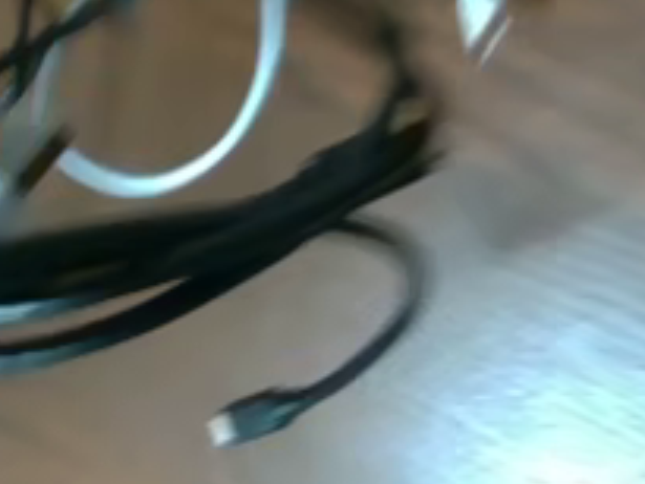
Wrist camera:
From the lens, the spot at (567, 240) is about 11.6 inches away.
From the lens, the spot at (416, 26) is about 12.2 inches away.
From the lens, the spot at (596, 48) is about 11.1 inches away.
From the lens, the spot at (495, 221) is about 12.1 inches away.
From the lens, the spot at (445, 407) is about 12.9 inches away.
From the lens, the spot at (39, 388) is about 17.4 inches away.
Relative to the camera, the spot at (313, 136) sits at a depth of 13.3 inches.
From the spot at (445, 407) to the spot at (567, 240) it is 2.8 inches.
